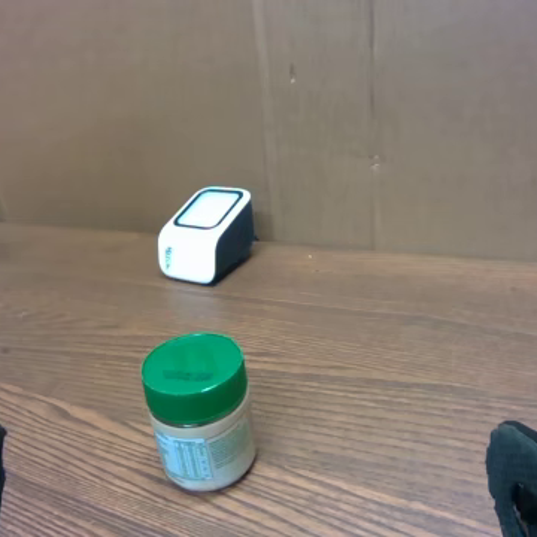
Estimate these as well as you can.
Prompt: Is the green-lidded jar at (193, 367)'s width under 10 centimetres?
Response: yes

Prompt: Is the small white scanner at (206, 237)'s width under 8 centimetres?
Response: no

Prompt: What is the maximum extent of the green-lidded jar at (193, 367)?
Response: ~10.1 centimetres

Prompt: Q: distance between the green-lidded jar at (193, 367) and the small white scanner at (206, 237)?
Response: ~29.6 centimetres

